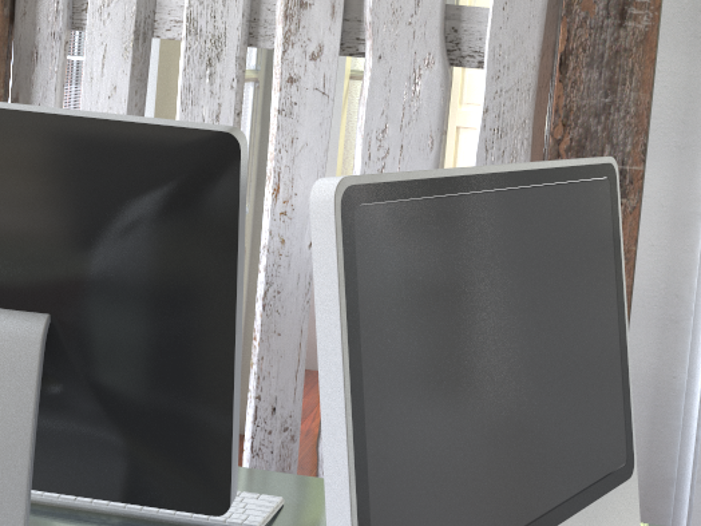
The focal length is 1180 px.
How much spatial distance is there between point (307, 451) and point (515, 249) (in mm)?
2903

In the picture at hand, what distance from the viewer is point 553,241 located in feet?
3.59

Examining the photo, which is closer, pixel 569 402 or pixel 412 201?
pixel 412 201

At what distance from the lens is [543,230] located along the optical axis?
3.54 ft

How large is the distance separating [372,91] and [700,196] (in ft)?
2.14

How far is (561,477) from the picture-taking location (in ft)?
3.62

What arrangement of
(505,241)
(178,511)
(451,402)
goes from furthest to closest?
(178,511), (505,241), (451,402)

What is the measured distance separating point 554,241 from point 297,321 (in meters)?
1.33

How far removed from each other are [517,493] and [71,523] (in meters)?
0.61

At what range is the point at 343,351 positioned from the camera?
0.84 m

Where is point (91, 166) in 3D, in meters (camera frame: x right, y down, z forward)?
(-0.25, -0.10, 1.18)

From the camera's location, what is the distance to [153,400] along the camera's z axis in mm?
1252

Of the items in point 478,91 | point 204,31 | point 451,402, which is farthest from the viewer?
point 478,91

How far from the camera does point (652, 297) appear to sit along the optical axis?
2.19 meters

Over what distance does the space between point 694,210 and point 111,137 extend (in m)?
1.30

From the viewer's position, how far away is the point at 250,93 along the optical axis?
369cm

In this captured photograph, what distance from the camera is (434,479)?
93 cm

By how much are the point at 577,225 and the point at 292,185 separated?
1257mm

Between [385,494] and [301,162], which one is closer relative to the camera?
[385,494]

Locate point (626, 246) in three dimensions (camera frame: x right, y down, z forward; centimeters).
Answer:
(51, -3, 218)

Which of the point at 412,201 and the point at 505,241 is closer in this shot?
the point at 412,201

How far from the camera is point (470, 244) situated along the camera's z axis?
976 mm

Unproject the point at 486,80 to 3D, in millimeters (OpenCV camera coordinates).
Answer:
(258, -345, 2229)
